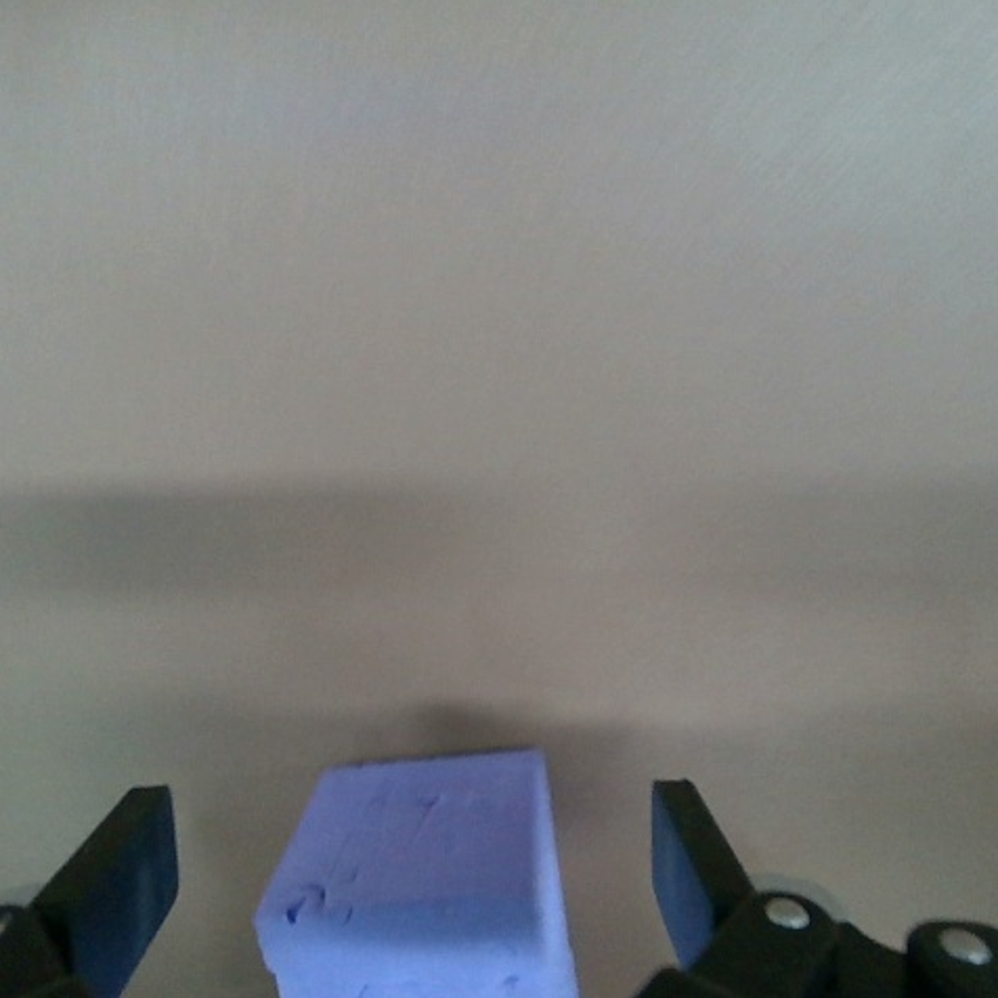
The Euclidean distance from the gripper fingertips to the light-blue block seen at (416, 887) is 0.02 m.
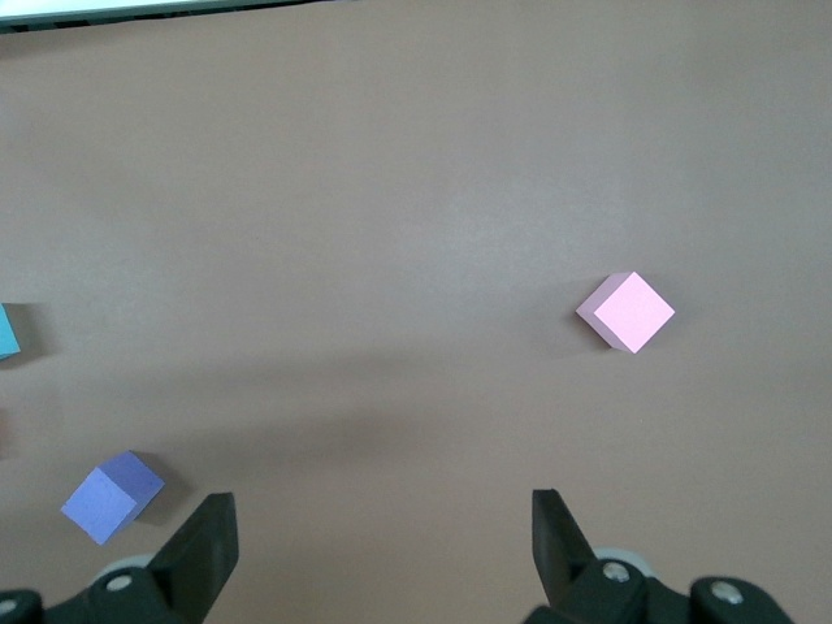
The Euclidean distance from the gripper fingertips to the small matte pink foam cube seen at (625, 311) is 0.42 m.
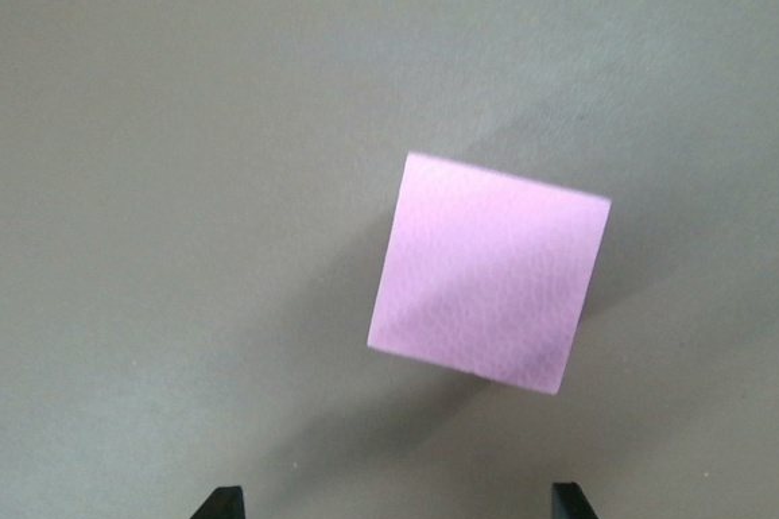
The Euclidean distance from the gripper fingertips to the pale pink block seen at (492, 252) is 0.08 m.
